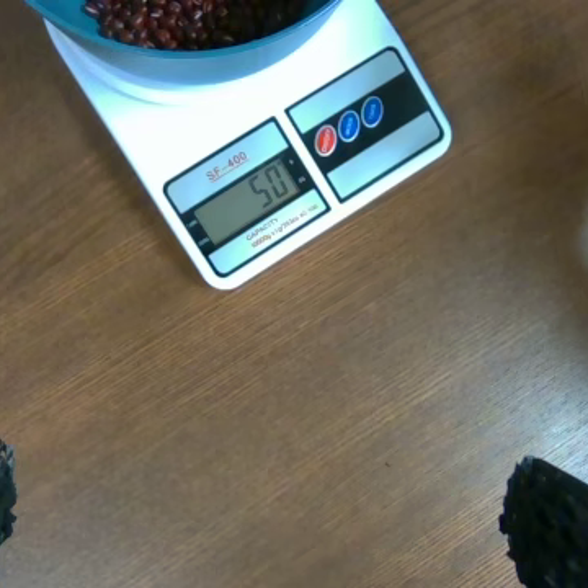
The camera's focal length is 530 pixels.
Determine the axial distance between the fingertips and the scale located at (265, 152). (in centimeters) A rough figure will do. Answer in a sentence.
The scale located at (265, 152) lies ahead of the gripper tips, along the gripper axis, by 20 cm.
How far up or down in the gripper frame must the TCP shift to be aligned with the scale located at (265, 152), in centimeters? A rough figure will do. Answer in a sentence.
From the hand camera's perspective, the scale located at (265, 152) is offset from the gripper centerline by 2 cm up.
